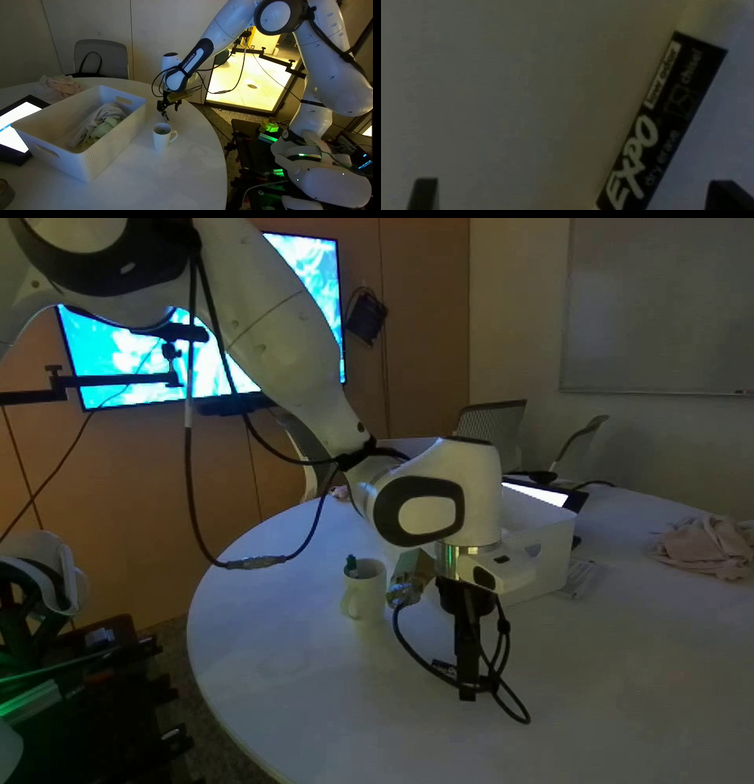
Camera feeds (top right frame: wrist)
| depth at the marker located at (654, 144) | 6.6 inches. |
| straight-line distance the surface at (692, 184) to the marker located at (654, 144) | 1.3 inches. |
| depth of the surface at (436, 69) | 6.7 inches. |
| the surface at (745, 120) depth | 7.3 inches. |
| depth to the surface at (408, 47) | 6.6 inches. |
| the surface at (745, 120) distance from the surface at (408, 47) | 4.7 inches. |
